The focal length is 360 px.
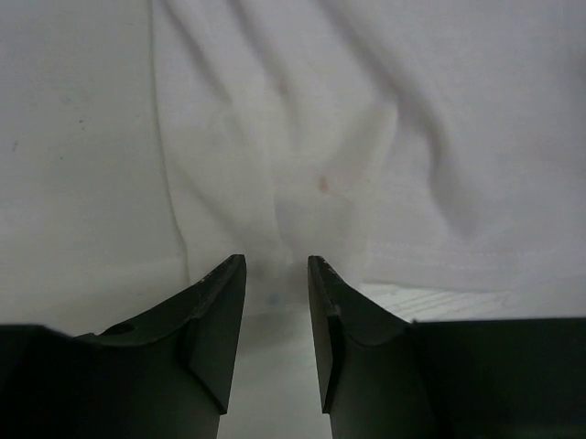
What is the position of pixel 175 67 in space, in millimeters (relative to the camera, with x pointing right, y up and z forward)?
(-49, 70, 158)

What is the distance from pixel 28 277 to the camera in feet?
0.512

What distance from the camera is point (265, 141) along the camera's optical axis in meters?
0.164

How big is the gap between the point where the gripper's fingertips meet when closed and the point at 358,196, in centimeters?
5.4

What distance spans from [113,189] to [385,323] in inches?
5.21

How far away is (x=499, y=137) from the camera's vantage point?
17.7 cm

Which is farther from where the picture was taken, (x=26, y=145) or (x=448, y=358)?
(x=26, y=145)

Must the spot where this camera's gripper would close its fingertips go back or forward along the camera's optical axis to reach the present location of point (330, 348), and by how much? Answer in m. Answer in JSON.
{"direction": "back", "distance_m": 0.065}

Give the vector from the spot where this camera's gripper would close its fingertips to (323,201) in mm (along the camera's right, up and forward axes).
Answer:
(22, 27, 19)

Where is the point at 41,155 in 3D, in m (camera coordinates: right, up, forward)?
(-0.106, 0.030, 0.154)

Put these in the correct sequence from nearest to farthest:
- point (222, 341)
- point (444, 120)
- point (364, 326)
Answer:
1. point (364, 326)
2. point (222, 341)
3. point (444, 120)

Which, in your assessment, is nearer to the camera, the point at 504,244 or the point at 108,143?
the point at 108,143

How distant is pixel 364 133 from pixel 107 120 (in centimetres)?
11.7

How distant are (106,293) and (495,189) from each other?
19.4cm

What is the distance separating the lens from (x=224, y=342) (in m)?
0.113

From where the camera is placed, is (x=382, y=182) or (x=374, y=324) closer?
(x=374, y=324)

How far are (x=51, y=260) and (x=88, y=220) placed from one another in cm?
2.4

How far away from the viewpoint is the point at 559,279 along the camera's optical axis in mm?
185

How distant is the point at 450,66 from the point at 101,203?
176mm

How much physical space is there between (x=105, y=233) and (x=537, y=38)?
228 mm

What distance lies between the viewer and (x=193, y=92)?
159mm

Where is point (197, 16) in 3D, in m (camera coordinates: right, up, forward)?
(-0.040, 0.093, 0.157)

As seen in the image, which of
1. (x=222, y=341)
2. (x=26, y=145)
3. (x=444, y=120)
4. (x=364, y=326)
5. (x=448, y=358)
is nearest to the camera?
(x=448, y=358)

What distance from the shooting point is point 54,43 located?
15.2 centimetres

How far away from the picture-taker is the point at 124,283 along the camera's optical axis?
0.528 ft

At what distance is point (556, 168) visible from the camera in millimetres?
181

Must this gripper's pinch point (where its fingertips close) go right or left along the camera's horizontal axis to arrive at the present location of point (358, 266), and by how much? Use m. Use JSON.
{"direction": "right", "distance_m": 0.040}
